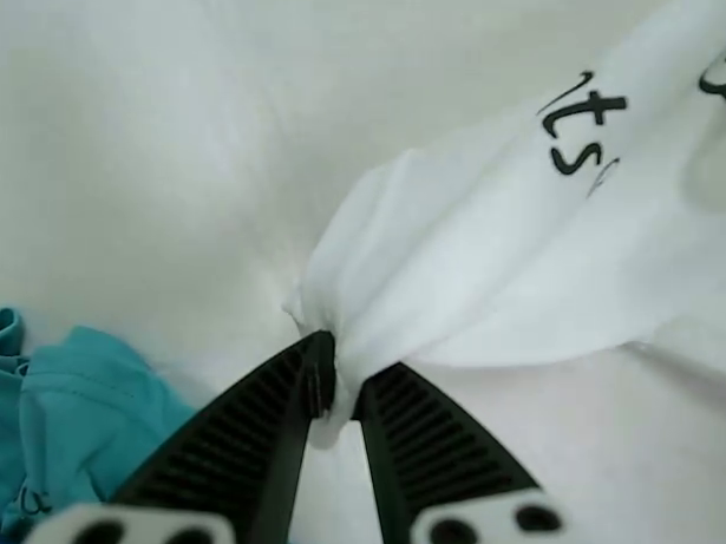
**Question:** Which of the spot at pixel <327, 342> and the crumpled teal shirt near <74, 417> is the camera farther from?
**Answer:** The crumpled teal shirt near <74, 417>.

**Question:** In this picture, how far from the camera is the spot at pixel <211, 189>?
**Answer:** Around 21.1 cm.

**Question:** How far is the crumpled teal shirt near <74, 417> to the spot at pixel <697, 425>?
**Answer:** Around 22.1 cm.

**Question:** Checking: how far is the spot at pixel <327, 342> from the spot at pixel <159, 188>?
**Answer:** Around 12.1 cm.

